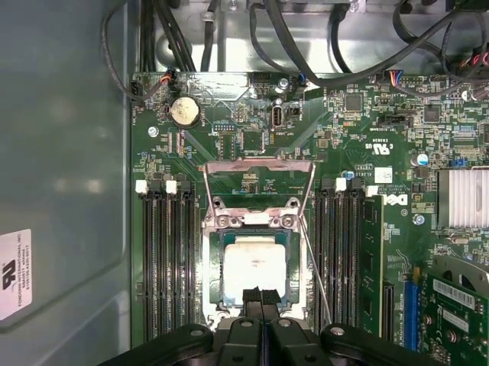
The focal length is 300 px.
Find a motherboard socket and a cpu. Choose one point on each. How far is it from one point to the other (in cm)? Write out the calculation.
Motherboard socket: pixel (215, 267), depth ≈ 22.2 cm
Cpu: pixel (254, 267), depth ≈ 21.6 cm
Offset in the image plane ≈ 2.8 cm
Depth offset = 22.2 − 21.6 = 0.6 cm
Total distance = √(offset in the image plane² + depth offset²) = √(2.8² + 0.6²) = 2.9 cm
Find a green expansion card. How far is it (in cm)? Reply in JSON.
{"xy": [451, 306], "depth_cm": 17.9}
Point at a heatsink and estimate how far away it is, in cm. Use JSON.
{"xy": [464, 198], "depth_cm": 21.1}
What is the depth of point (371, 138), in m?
0.224
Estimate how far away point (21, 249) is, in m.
0.116
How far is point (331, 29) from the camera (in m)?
0.233
